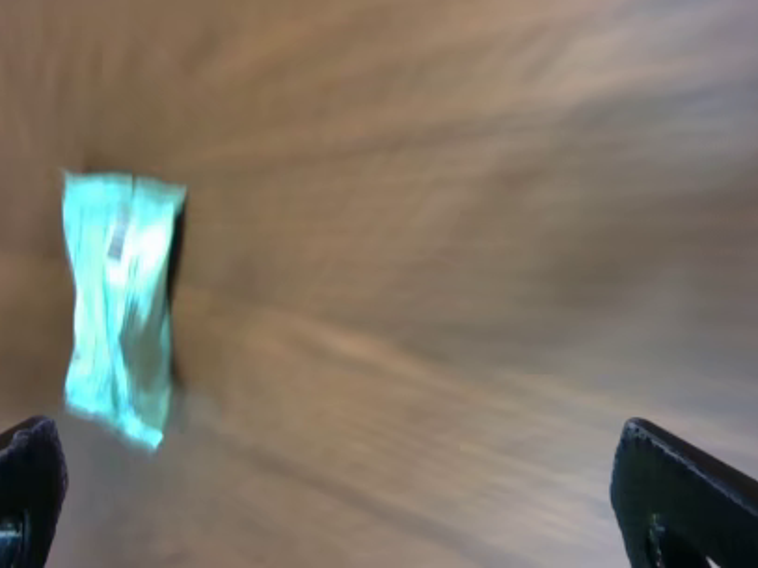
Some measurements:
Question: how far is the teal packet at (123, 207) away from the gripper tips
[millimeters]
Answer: 259 millimeters

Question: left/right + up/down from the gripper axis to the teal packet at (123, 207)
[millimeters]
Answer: 115 millimeters to the left; 52 millimeters down

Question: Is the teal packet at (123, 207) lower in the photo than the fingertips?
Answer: no

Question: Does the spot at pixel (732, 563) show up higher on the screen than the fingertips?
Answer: no

